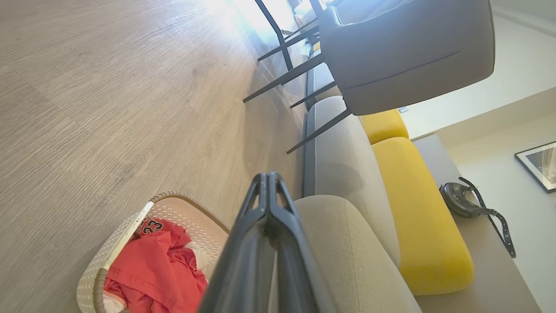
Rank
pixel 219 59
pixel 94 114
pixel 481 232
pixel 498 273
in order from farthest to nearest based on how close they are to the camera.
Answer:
pixel 481 232 > pixel 498 273 > pixel 219 59 > pixel 94 114

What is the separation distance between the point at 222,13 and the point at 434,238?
5.898 ft

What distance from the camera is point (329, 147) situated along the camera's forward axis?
1.331m

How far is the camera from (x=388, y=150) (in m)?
1.945

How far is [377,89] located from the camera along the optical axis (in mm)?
960

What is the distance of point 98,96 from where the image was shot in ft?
1.695

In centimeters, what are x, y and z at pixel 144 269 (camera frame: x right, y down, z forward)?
(-23.6, 20.0, 39.7)

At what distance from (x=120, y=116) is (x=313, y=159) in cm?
100.8

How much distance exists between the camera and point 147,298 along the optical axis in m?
0.392

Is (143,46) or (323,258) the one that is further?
(143,46)

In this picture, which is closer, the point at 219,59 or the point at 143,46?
the point at 143,46

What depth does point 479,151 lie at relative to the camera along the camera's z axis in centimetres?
236.9

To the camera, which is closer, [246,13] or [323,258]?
[323,258]

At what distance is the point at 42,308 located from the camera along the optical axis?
1.046 ft

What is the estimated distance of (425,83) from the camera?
2.902ft

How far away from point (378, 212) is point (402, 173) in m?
0.862

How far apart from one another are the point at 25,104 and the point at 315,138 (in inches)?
49.99

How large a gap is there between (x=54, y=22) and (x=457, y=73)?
1233mm

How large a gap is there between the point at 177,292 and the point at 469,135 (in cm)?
297.3

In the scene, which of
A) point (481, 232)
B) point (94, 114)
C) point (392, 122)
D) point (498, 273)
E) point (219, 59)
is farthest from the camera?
point (392, 122)

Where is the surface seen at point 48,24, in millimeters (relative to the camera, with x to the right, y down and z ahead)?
(-520, -297, 469)

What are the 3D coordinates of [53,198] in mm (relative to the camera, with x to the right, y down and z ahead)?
(-391, 74, 378)

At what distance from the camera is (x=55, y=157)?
401 millimetres
